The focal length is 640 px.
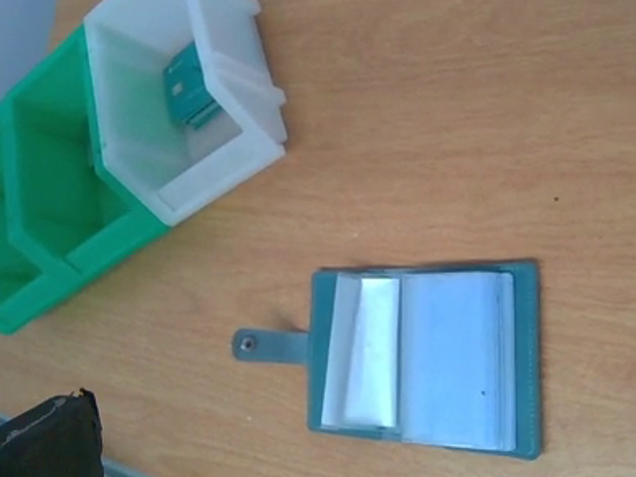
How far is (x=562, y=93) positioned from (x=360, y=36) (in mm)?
159

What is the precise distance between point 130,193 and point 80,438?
409 mm

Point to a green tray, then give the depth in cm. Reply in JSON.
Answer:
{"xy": [21, 226], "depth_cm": 53.5}

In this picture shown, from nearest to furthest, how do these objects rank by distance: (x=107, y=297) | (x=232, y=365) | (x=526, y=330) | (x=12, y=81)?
(x=526, y=330)
(x=232, y=365)
(x=107, y=297)
(x=12, y=81)

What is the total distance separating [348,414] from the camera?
1.298ft

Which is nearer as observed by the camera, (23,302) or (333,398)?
(333,398)

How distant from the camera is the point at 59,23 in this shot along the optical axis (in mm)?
717

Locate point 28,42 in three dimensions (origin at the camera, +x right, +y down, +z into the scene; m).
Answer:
(-0.342, -0.233, 0.783)

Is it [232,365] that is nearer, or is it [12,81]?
[232,365]

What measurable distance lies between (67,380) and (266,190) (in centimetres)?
28.0

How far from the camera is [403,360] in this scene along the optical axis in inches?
14.96

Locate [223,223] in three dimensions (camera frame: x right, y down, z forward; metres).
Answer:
(-0.073, -0.013, 0.509)

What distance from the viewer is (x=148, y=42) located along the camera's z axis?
545 mm

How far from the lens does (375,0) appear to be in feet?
1.449

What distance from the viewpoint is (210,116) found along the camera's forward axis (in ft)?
1.729

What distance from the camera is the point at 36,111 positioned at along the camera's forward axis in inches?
23.18

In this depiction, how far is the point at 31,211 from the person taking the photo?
54.7cm

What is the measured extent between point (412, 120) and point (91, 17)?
0.282m
